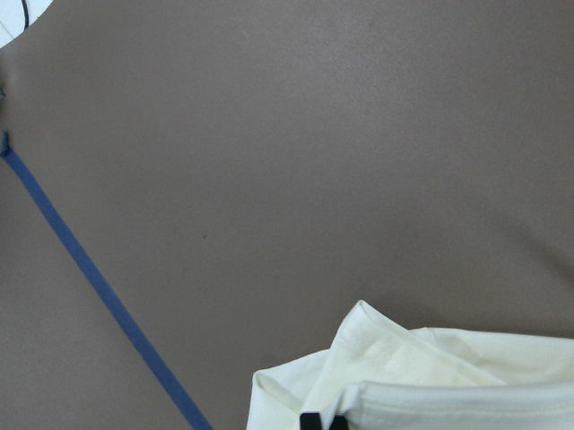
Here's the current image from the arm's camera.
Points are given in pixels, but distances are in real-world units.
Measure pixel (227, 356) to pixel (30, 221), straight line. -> 17 cm.
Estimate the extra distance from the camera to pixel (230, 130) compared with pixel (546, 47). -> 5 cm.
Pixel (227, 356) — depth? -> 24 cm.
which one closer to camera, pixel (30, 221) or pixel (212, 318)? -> Pixel (212, 318).
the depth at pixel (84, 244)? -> 28 cm.
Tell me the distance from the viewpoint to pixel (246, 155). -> 25 cm.
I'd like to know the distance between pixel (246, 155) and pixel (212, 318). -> 10 cm.
